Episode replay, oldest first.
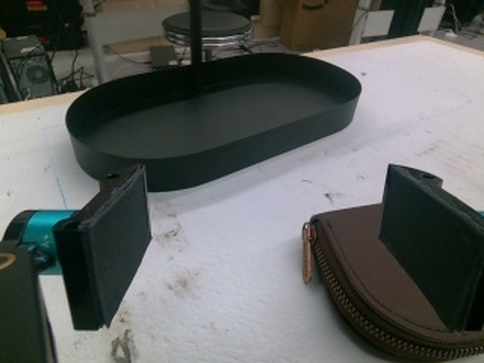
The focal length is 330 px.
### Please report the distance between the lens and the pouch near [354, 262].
16 centimeters.

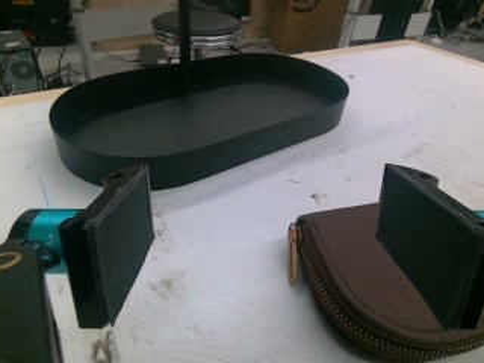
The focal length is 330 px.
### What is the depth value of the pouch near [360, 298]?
15 centimeters.

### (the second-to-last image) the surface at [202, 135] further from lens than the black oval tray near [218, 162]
Yes.

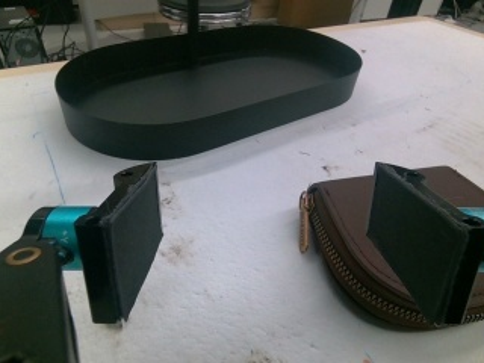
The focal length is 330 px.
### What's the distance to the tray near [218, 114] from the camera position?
23 centimeters.

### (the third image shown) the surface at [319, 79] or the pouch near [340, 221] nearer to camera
The pouch near [340, 221].

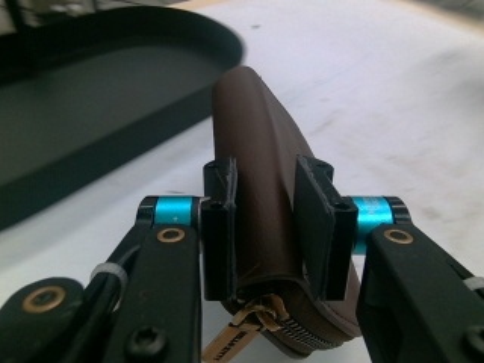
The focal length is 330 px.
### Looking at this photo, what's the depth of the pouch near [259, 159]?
13 centimeters.

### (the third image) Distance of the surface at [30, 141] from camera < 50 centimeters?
Yes.

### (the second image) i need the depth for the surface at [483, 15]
361 centimeters.

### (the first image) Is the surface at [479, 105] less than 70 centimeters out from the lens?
Yes.

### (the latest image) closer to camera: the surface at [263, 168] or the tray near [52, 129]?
The surface at [263, 168].

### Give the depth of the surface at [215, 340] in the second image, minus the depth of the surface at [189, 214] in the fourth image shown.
7 centimeters.

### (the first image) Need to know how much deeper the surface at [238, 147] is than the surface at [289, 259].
5 centimeters.

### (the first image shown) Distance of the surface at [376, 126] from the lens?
34 centimeters.

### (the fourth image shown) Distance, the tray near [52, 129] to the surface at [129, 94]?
7 centimeters.

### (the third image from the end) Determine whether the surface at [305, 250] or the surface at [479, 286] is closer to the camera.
The surface at [479, 286].

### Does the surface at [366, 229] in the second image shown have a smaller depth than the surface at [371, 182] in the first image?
Yes.

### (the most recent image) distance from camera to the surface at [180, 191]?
20 centimeters.

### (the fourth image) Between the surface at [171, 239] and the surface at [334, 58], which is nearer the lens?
The surface at [171, 239].

